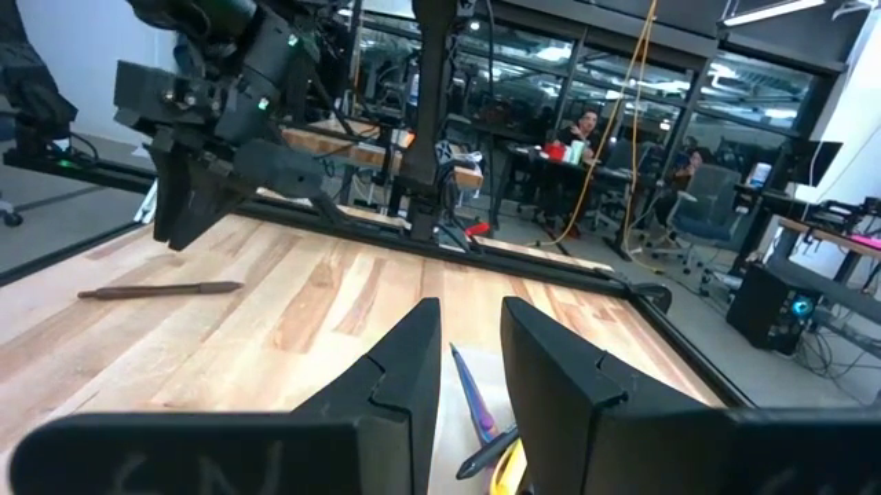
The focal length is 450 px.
Prompt: how far to strafe and how far to raise or lower to aim at the yellow highlighter
(Unit: m)
Response: right 0.034 m, then down 0.177 m

Prompt: The yellow highlighter: how far in front of the fingers, along the direction the hand points? (Unit: m)
Response: ~0.117 m

